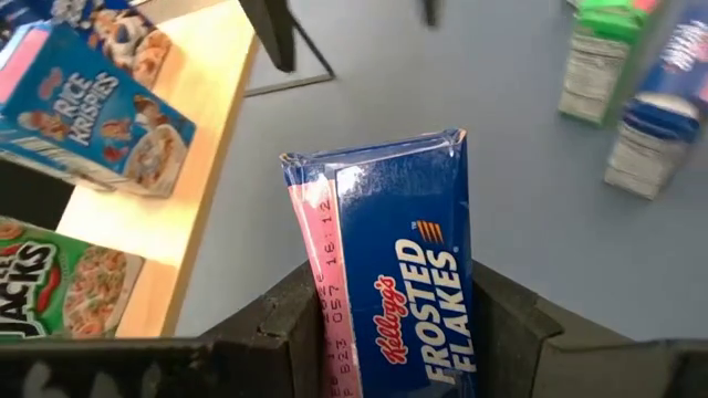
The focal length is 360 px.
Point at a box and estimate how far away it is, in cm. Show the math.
Pixel: (611, 29)
Edge pixels: (571, 43), (632, 64)
Apparent span = √((632 - 571)² + (64 - 43)²) = 65 px
Physical span ≈ 4.4 cm
Distance = focal length × physical span / apparent span = 360 × 4.4 / 65 = 24.4 cm
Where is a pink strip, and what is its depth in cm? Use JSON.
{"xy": [313, 197], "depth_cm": 7.8}
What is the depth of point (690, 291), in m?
0.254
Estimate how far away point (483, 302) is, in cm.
7.5
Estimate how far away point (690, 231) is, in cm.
26.6
